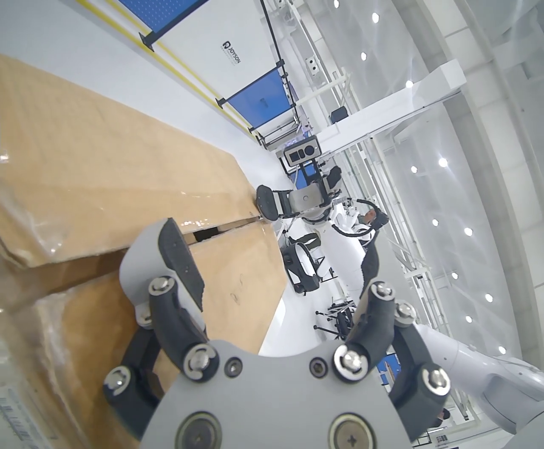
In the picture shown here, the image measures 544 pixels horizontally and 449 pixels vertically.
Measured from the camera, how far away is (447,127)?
253.82 inches

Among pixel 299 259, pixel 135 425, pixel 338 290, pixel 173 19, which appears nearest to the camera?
pixel 135 425

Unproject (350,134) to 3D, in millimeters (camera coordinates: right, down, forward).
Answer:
(2291, -2834, 6333)

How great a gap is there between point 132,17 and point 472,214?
9.68 metres

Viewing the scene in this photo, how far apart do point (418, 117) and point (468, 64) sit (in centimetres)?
210.3

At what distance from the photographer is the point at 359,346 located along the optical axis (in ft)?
0.21

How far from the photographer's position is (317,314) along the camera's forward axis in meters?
3.45

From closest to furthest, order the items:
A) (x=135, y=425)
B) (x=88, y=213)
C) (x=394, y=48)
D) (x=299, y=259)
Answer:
(x=135, y=425) < (x=88, y=213) < (x=299, y=259) < (x=394, y=48)

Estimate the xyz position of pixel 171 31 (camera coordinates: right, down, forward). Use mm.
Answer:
(-1014, -1841, 1803)

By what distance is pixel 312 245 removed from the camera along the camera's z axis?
124.05 inches

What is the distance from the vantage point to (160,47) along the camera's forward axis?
1912mm

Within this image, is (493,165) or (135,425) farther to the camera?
(493,165)

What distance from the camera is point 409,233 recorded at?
7765mm

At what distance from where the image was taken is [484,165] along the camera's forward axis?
5.87 m

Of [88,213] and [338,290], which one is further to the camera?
[338,290]

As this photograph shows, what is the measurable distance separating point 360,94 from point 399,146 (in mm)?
2484

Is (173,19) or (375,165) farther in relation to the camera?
(375,165)

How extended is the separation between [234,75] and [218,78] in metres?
0.23

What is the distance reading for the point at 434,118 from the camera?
6683mm

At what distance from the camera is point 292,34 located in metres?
6.13

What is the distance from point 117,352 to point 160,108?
207.6 cm

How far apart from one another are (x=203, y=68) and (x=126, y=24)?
3.153ft

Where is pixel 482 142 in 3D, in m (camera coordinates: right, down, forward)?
(6.181, -2.477, 5.650)
